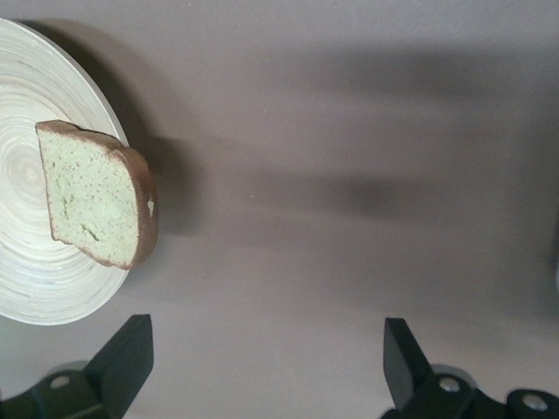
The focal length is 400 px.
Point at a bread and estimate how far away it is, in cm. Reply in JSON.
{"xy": [102, 199], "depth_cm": 34.4}
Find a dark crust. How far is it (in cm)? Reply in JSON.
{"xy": [124, 154], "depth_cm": 32.2}
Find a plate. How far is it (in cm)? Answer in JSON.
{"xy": [29, 278], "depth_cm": 44.8}
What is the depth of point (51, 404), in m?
0.097
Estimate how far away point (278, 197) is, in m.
0.353
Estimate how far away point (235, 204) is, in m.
0.368
